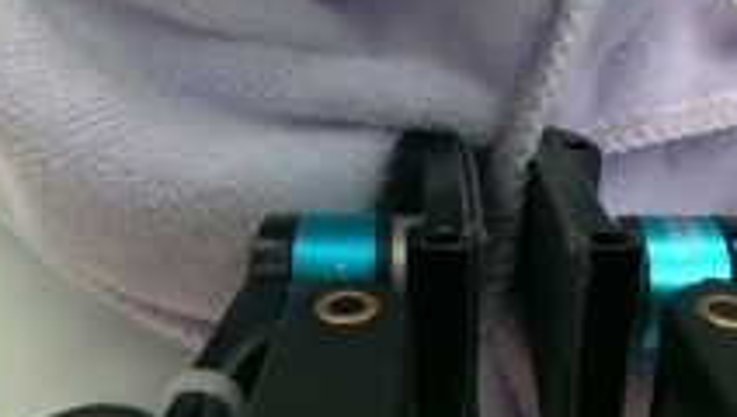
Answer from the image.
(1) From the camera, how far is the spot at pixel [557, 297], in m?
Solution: 0.081 m
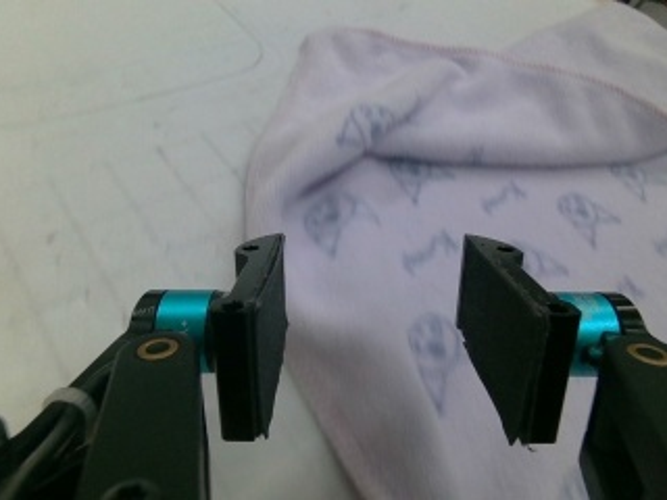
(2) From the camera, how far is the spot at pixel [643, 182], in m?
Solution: 0.232 m
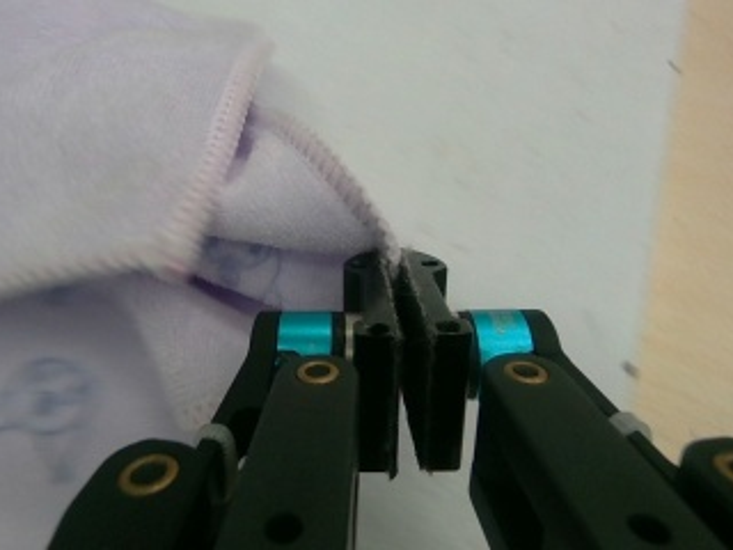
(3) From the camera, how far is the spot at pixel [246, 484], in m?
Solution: 0.051 m
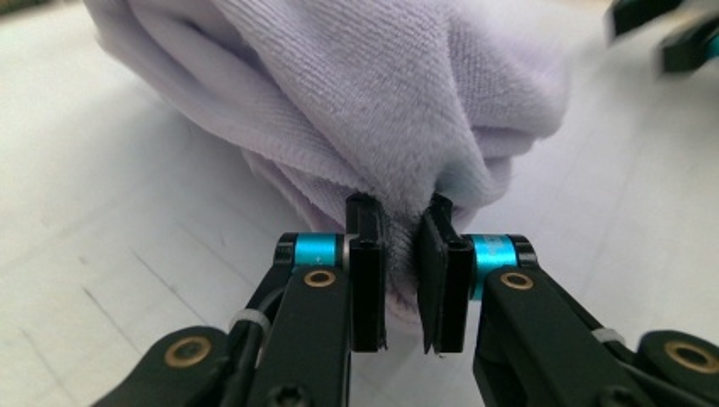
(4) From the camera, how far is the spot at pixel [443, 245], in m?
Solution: 0.078 m
